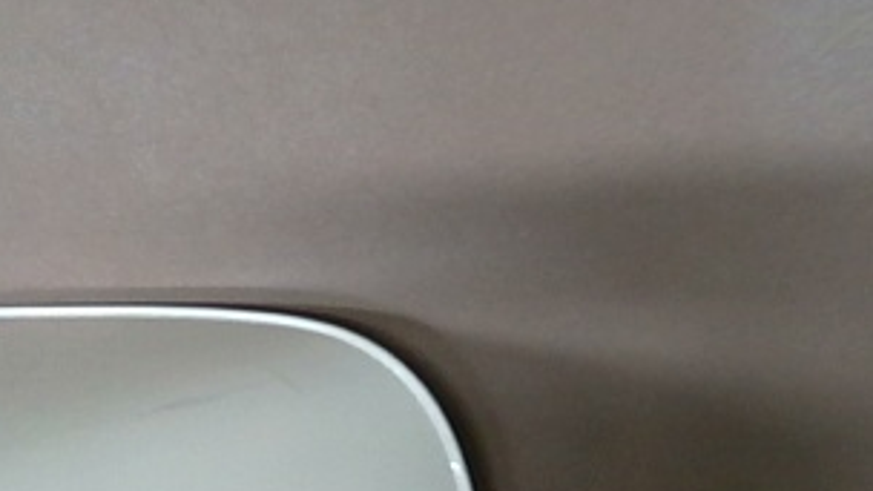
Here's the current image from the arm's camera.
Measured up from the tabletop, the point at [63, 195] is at 0.000 m.
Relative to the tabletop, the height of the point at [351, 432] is 0.048 m.
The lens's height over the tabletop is 0.246 m.
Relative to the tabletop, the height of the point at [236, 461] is 0.083 m.
